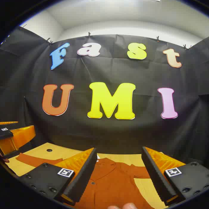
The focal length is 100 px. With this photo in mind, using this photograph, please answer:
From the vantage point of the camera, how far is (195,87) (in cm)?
64.1

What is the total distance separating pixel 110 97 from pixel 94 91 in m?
0.135

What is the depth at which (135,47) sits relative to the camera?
75.4 centimetres

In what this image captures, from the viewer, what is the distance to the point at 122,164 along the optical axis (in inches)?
20.58

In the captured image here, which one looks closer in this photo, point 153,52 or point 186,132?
point 186,132

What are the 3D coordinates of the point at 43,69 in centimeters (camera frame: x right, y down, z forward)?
(-63.2, -39.0, 75.2)

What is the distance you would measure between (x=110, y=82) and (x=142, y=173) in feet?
2.507

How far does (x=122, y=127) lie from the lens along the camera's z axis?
0.685 metres

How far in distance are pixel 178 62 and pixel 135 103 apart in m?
0.741

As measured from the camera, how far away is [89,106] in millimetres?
725

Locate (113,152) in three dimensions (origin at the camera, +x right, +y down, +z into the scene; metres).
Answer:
(0.063, 0.460, 0.712)

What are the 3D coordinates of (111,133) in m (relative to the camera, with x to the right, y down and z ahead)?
(0.049, 0.253, 0.695)

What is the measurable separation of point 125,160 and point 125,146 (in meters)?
0.137

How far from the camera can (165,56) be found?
718 millimetres

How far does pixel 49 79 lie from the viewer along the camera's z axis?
74.6 cm

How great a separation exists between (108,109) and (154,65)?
61.5 cm

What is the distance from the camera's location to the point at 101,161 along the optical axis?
57.7 centimetres

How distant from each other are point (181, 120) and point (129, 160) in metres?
0.606

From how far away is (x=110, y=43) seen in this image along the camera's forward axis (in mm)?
774
